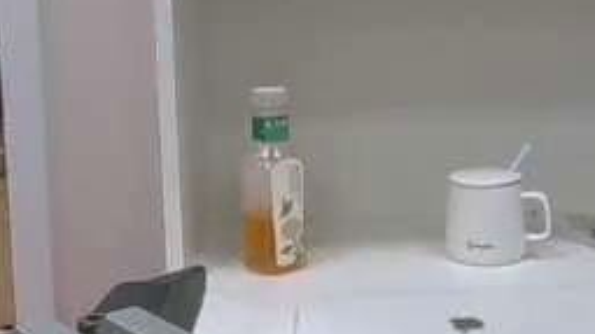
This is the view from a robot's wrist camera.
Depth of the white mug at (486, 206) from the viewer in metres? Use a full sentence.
The camera is separated from the white mug at (486, 206) by 1.016 metres.
